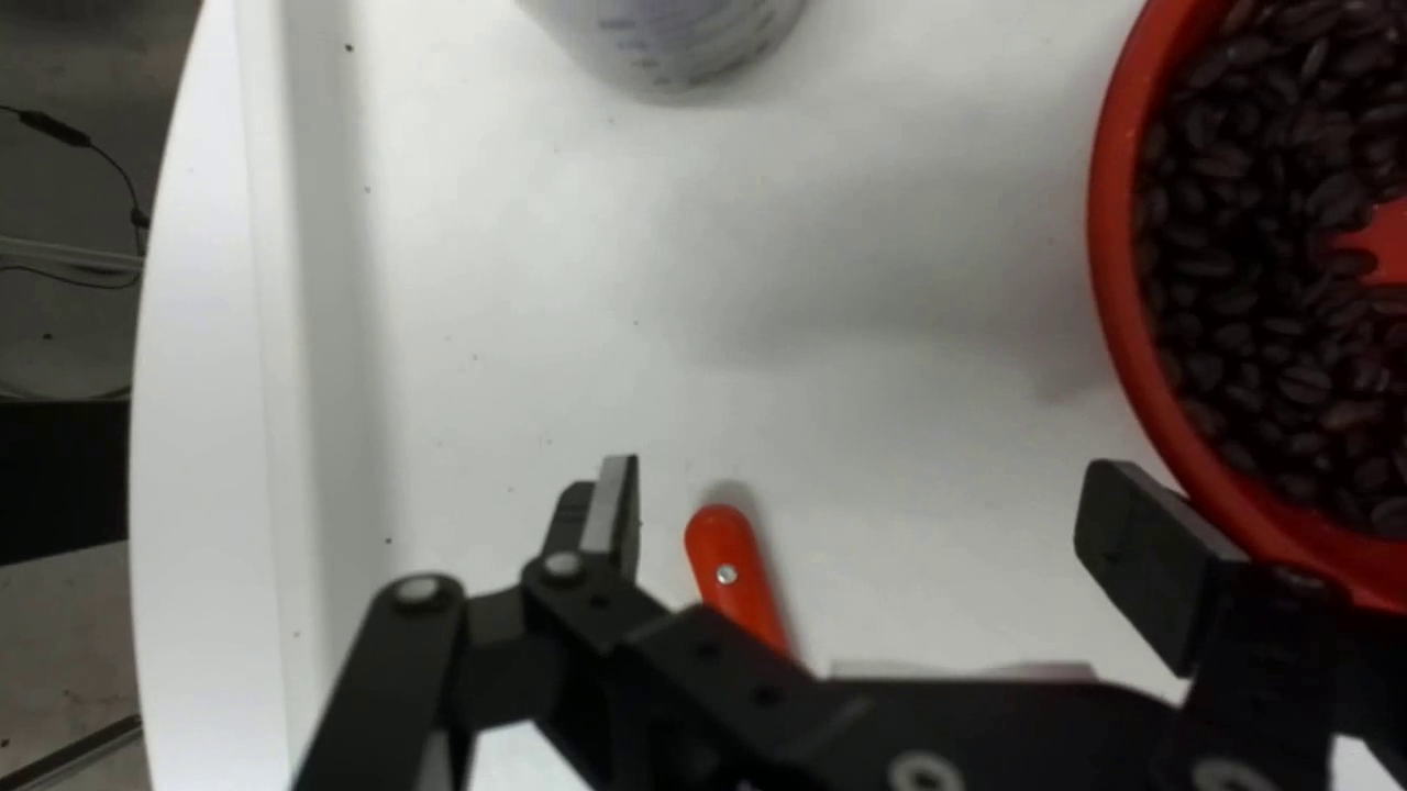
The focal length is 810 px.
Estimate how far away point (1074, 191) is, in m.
0.204
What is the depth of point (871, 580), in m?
0.213
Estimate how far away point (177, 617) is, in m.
0.235
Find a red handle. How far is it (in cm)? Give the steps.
Location: (720, 542)
Edge pixels: (701, 595), (765, 575)
Size in pixels = √((765 − 701)² + (595 − 575)²) = 67 px
Actual size ≈ 1.8 cm
Distance = focal length × actual size ÷ size in pixels = 810 × 1.8 ÷ 67 = 21.8 cm
